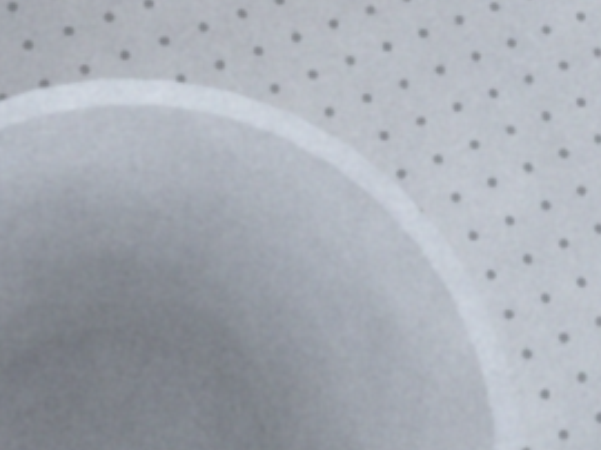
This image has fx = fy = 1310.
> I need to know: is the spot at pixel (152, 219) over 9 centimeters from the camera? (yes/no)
yes
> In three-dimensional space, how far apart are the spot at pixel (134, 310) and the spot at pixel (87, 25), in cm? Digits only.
6.5
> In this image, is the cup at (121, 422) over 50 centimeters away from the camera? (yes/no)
no
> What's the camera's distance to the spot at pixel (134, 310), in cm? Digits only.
23.7
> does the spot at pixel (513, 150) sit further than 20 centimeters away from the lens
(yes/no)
yes
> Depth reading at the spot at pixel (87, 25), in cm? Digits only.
26.6
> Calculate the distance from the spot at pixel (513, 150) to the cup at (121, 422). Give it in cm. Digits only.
9.9
